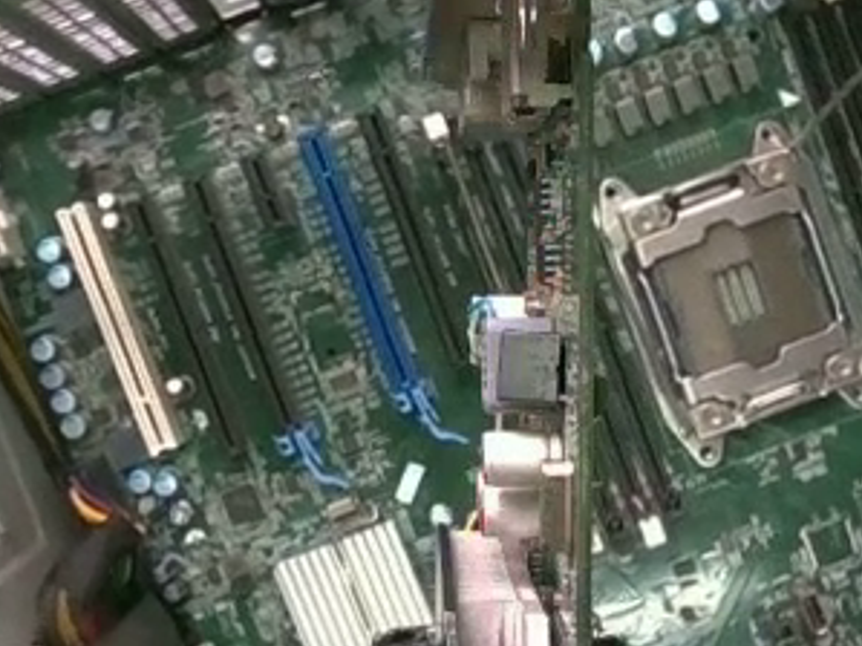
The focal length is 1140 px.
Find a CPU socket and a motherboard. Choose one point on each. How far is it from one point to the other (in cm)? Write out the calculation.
CPU socket: pixel (753, 333), depth ~ 38.2 cm
Motherboard: pixel (258, 235), depth ~ 37.9 cm
Gap in the image plane ~ 16.9 cm
Depth gap = 38.2 - 37.9 = 0.3 cm
Total distance = sqrt(gap in the image plane**2 + depth gap**2) = sqrt(16.9**2 + 0.3**2) = 16.9 cm
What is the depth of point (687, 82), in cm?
37.5
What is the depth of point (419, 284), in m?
0.37
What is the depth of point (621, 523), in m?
0.38
